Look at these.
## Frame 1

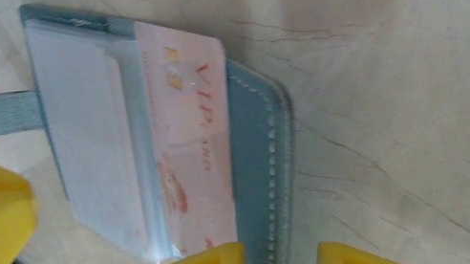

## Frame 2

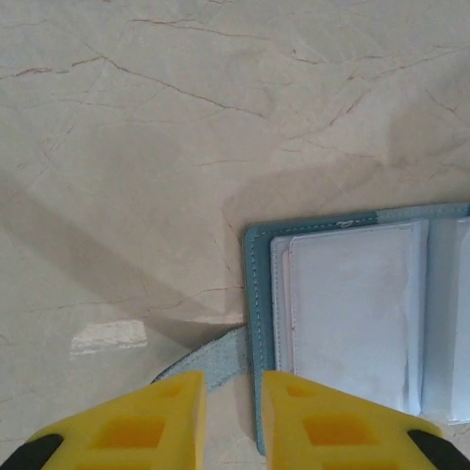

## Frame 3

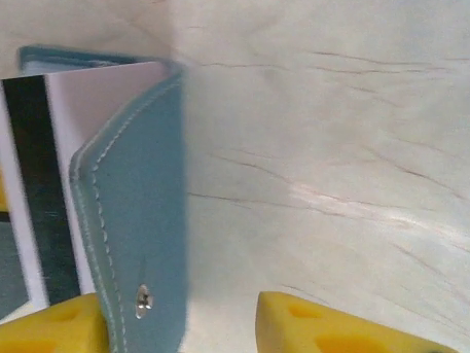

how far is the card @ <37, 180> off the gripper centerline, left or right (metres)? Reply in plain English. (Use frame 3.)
Close to 0.043 m left.
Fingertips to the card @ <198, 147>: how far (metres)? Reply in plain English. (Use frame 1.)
About 0.044 m.
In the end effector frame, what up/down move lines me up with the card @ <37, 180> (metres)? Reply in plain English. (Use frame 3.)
0.013 m up in the tool frame.
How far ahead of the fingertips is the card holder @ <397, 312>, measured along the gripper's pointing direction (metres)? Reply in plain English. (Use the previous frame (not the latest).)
Approximately 0.068 m.
